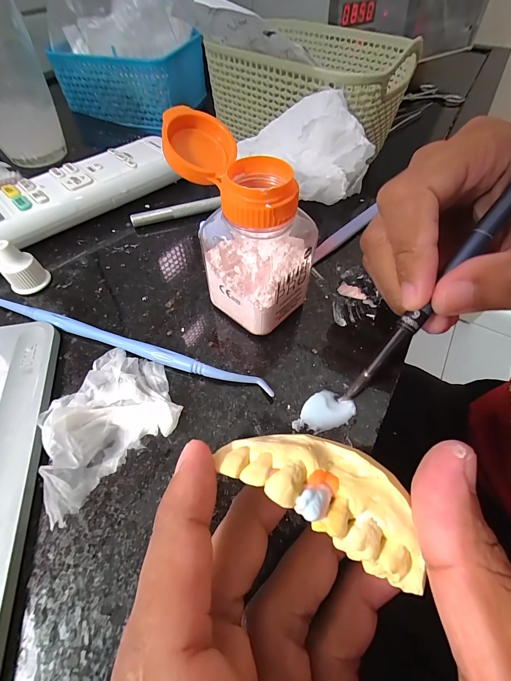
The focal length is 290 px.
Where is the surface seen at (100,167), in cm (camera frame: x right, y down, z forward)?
(-10.7, -12.0, 20.2)

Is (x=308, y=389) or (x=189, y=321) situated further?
(x=189, y=321)

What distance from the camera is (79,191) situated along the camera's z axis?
0.19m

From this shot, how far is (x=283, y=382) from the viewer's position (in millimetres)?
136

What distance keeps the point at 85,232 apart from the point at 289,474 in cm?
20.3

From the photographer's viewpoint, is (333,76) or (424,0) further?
(424,0)

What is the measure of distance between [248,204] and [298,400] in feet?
0.27

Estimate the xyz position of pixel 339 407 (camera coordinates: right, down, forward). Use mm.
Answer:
(37, 29, 128)

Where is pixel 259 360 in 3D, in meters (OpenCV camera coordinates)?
(0.002, 0.010, 0.141)

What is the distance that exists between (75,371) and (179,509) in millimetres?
101

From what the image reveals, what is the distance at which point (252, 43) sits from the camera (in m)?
0.21

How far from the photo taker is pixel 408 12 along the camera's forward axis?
351 mm

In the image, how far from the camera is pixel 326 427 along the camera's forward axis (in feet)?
0.40

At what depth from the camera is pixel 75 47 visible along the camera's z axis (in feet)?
1.03

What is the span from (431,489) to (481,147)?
0.391 ft

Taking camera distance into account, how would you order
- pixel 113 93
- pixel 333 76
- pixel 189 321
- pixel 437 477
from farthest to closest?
1. pixel 113 93
2. pixel 333 76
3. pixel 189 321
4. pixel 437 477

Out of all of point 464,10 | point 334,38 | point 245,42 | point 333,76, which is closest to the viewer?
point 333,76

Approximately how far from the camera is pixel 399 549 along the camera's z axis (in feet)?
0.24

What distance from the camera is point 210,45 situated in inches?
9.24

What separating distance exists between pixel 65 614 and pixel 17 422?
70mm

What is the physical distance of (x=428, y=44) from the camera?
39.1 centimetres

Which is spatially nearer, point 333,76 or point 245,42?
point 333,76
